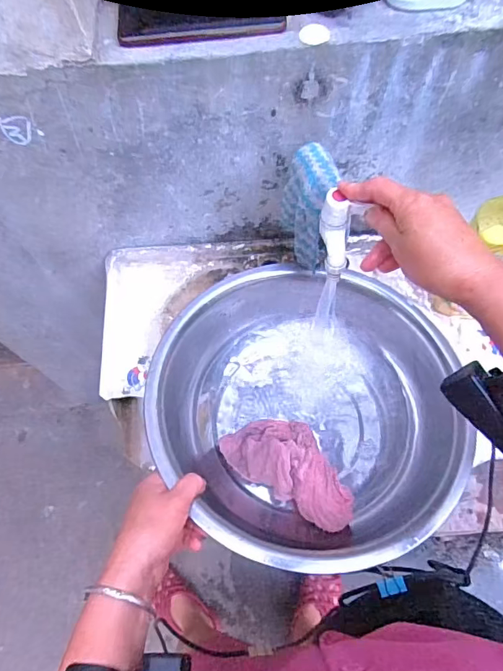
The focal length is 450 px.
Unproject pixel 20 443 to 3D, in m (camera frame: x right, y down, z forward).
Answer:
(-0.695, 0.324, 1.346)

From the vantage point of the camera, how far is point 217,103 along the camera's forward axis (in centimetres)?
47.6

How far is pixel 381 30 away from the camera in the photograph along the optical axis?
43.1cm

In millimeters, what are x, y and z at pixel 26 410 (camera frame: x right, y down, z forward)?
(-689, 228, 1367)

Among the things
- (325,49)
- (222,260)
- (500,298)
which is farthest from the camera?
(222,260)

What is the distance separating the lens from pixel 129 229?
2.119 feet

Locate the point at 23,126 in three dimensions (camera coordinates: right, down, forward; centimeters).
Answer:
(-24.6, -22.5, 48.2)

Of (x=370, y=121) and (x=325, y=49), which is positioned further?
(x=370, y=121)

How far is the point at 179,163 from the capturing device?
0.544m

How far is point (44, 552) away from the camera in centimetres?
123.9

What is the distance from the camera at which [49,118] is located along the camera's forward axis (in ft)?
1.553

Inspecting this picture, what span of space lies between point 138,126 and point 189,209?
0.473 feet

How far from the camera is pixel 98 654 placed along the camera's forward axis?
324mm

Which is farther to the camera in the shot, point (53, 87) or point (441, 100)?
point (441, 100)

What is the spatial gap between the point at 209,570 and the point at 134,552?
0.951 metres

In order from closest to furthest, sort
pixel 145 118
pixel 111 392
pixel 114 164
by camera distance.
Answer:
pixel 145 118, pixel 114 164, pixel 111 392

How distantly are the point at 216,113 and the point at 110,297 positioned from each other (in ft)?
1.009

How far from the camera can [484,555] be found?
1.239m

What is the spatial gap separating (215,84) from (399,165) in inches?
10.20

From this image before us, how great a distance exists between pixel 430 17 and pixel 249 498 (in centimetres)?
54.9

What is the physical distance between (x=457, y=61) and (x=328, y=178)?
173 millimetres

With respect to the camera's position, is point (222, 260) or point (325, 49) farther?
point (222, 260)

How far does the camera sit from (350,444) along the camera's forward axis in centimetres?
58.5
